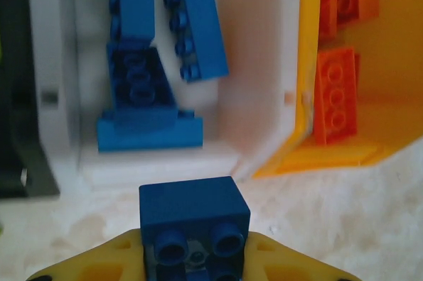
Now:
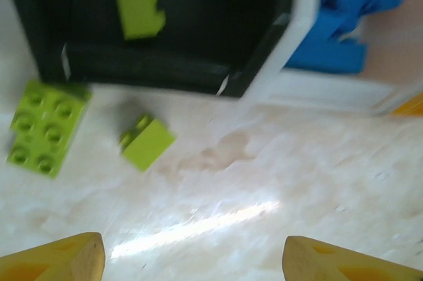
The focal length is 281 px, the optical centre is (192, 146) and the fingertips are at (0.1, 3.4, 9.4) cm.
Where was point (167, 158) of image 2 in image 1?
[9, 258]
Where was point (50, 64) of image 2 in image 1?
out of view
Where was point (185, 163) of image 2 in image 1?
[33, 259]
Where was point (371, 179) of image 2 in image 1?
[264, 232]
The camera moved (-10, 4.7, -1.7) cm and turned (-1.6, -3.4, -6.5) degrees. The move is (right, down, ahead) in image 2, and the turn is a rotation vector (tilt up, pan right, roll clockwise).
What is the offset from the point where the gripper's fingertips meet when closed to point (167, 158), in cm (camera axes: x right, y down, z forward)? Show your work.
In image 1: (9, 258)
Lens distortion: small
With the camera's turn undone = (9, 258) rotated by (1.6, 3.4, 6.5) degrees = (23, 226)
Shift in x = 23 - 167 = -144 px
Pixels from centre = 23 - 192 = -169 px
Depth = (focal length · move right - pixels from centre · move ahead) / shift = (281 · (-10) - (-169) · (-1.7)) / (-144) = (-2810 - 287.3) / (-144) = -3097.3 / (-144) = 21.5 cm
Right of the camera = (x - centre x) · depth / focal length = (167 - 192) · 21.5 / 281 = -1.9 cm
Down from the camera = (y - centre y) · depth / focal length = (158 - 146) · 21.5 / 281 = 0.9 cm
Offset = (right, down, depth) - fingertips = (-1.9, 0.9, 21.5) - (0.1, 3.4, 9.4) = (-2.0, -2.5, 12.1) cm
If I closed now, would that point be between the fingertips? no
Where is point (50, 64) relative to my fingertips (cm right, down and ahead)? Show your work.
In image 1: out of view, so can't triangulate
Estimated depth ≈ 14.3 cm
Right of the camera = (x - centre x) · depth / focal length = (50 - 192) · 14.3 / 281 = -7.2 cm
Down from the camera = (y - centre y) · depth / focal length = (64 - 146) · 14.3 / 281 = -4.2 cm
Offset = (right, down, depth) - fingertips = (-7.2, -4.2, 14.3) - (0.1, 3.4, 9.4) = (-7.3, -7.6, 4.9) cm
If I closed now, would that point be between the fingertips? no
